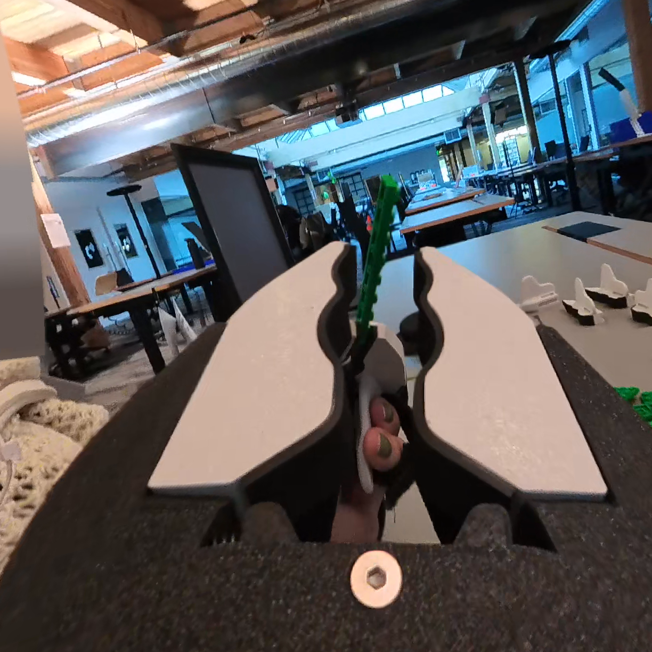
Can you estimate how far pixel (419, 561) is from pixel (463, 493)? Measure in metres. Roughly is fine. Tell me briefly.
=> The 3D distance between pixel (463, 493) and pixel (419, 561) comes to 0.02 m.
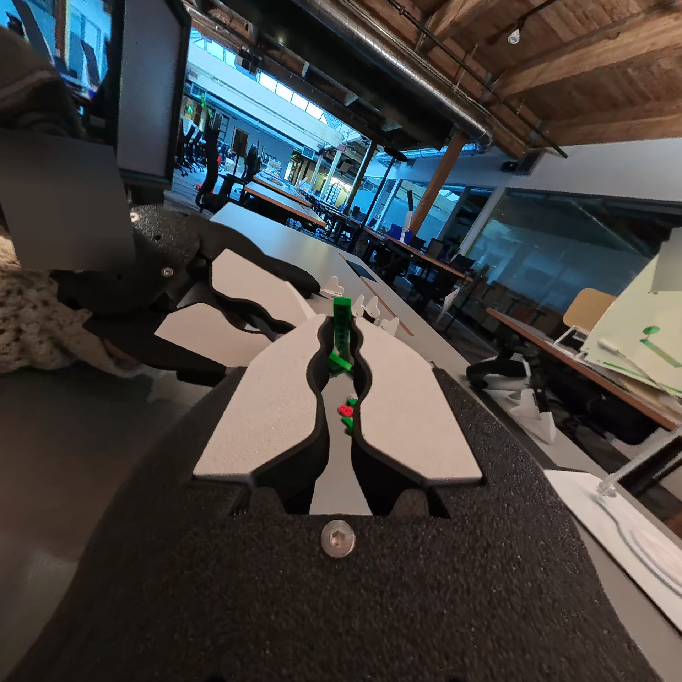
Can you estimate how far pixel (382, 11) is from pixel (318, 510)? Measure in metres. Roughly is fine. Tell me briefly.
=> The 3D distance between pixel (318, 510) and pixel (382, 11) comes to 5.61 m.
